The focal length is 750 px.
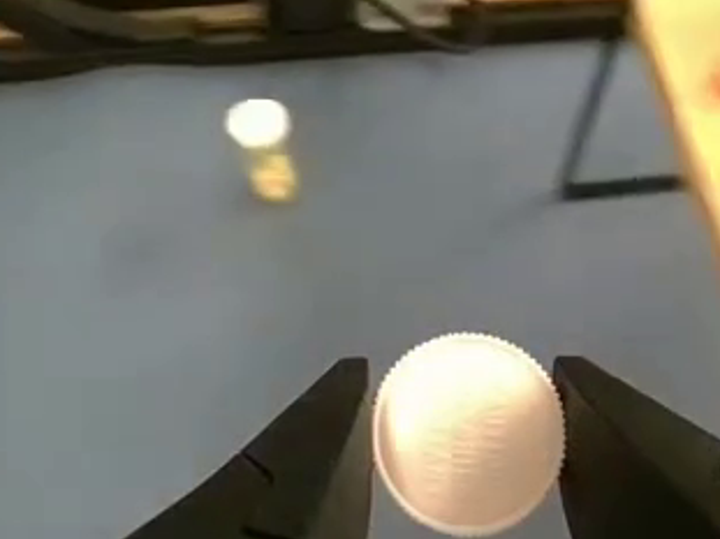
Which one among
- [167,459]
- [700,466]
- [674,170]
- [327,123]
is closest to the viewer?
[700,466]

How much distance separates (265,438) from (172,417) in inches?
12.26

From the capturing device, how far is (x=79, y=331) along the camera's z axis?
400 millimetres

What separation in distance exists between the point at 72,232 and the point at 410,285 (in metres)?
0.191

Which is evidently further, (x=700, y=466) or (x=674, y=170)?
(x=674, y=170)

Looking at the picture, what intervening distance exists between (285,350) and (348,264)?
5.7 cm

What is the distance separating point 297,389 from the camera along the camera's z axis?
37.7 cm

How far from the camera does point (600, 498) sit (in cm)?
8.6

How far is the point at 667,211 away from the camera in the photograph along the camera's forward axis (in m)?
0.410

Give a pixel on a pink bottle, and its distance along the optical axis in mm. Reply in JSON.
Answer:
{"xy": [464, 433], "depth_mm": 97}

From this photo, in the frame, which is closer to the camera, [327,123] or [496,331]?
[496,331]

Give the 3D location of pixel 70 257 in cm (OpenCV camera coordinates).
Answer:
(-15.6, -0.6, 42.2)

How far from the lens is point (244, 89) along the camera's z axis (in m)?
0.471

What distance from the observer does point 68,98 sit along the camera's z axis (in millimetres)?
476

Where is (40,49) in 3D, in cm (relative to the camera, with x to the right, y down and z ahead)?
(-19.5, -13.5, 47.6)

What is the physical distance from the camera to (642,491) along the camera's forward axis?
0.248 feet

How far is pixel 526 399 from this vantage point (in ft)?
0.315

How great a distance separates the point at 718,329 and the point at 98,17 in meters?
0.398
